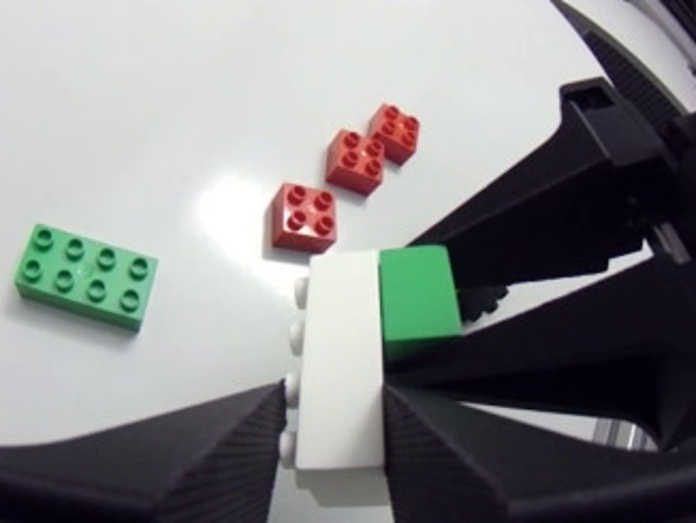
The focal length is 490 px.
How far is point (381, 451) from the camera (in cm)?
10.4
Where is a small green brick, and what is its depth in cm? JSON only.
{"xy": [419, 306], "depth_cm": 12.3}
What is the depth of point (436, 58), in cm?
41.8
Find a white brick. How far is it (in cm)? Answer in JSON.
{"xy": [340, 378], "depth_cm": 11.8}
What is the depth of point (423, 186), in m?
0.338
